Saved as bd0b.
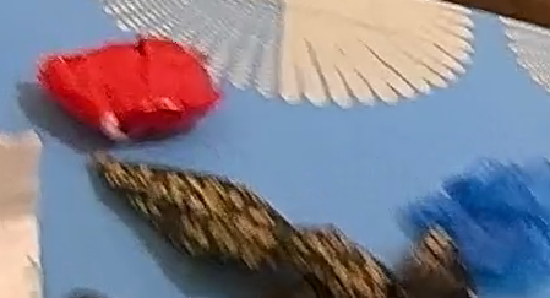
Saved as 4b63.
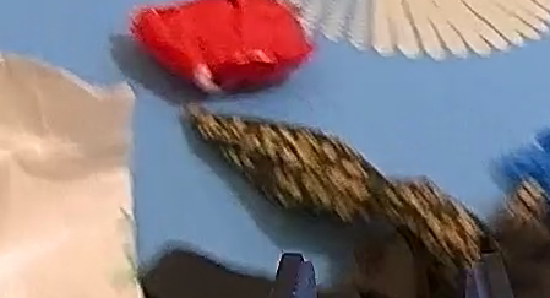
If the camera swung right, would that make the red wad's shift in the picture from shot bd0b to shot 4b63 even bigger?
No.

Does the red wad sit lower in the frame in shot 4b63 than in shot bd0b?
No.

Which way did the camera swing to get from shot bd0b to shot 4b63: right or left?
Left.

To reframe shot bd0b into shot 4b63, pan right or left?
Left.

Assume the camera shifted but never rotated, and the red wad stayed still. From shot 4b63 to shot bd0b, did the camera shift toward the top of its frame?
Yes.

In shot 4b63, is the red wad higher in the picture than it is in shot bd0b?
Yes.

